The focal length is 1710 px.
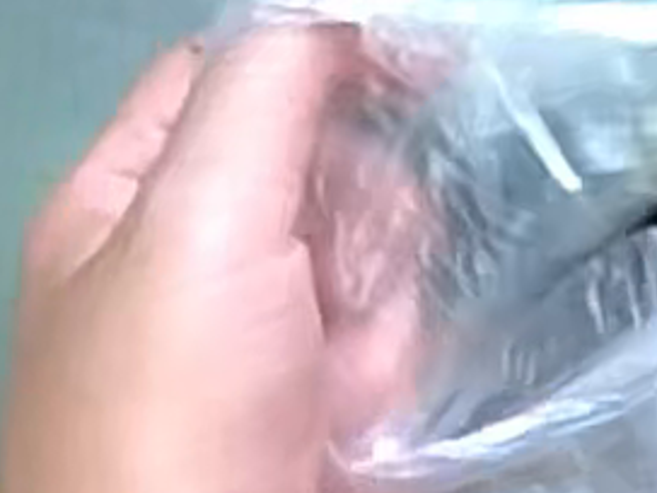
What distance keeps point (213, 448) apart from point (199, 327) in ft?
0.05

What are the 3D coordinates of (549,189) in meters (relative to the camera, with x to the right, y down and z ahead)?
(0.034, -0.009, 0.263)

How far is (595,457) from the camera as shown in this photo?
0.28 meters

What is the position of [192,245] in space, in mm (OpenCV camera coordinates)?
(-18, 0, 237)

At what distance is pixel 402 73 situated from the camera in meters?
0.27

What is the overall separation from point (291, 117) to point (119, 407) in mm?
48

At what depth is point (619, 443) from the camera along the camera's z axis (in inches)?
11.00

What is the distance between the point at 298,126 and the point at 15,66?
14.7 centimetres

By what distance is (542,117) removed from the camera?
26.5 centimetres

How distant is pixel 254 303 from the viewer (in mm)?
239

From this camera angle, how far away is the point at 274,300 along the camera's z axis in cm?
24.0

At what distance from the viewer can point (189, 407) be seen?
234 millimetres

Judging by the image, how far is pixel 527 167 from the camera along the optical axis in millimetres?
264

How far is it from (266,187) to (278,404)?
30mm

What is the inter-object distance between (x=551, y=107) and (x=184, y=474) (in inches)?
3.21

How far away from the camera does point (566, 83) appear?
0.27 metres

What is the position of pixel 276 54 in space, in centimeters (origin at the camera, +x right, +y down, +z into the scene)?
(-0.7, -2.8, 24.8)
